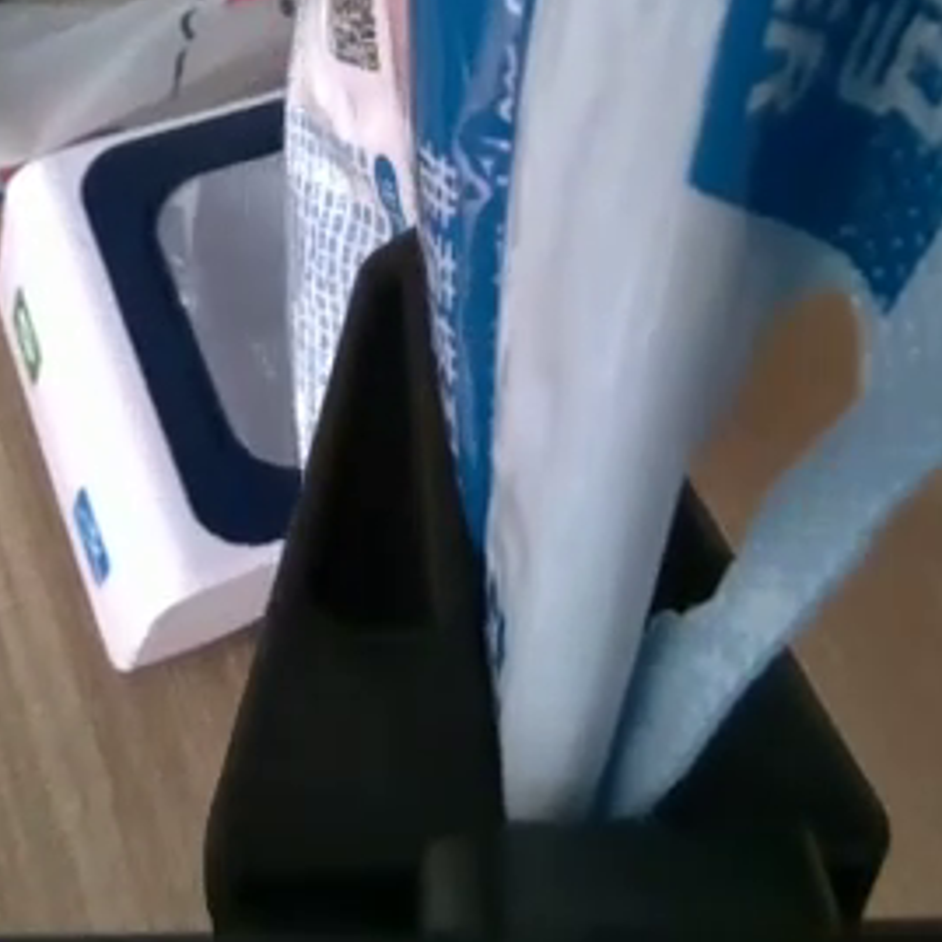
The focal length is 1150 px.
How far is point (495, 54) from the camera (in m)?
0.072
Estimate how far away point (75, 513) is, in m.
0.223
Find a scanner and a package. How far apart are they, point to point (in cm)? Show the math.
Scanner: at (159, 414), depth: about 19.5 cm
Package: at (646, 131), depth: about 5.5 cm
Gap across the image: about 5.3 cm
Depth gap = 19.5 - 5.5 = 14.0 cm
Straight-line distance = sqrt(gap across the image^2 + depth gap^2) = sqrt(5.3^2 + 14.0^2) = 15.0 cm
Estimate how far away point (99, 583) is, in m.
0.219
